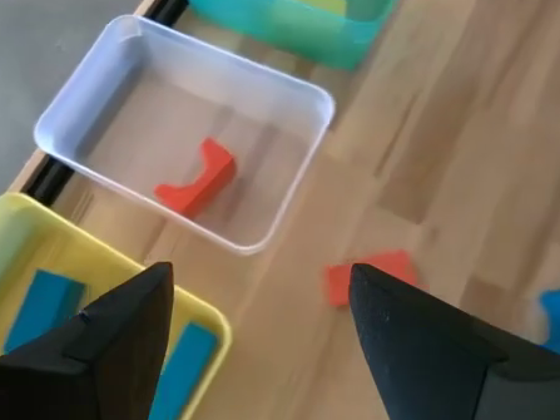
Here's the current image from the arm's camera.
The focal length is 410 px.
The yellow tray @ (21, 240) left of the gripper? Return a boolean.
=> True
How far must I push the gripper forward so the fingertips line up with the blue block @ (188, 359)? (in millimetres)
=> Estimated 129 millimetres.
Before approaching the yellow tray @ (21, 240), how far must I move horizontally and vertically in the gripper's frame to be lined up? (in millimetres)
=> You'd move 174 millimetres left and 71 millimetres down.
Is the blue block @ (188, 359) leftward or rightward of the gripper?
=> The blue block @ (188, 359)? left.
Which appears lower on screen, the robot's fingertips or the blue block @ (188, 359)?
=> The blue block @ (188, 359) is lower in the image.
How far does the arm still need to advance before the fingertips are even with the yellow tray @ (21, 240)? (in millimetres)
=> I'd say 191 millimetres.
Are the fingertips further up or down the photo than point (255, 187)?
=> In the photo, the fingertips appear further down.
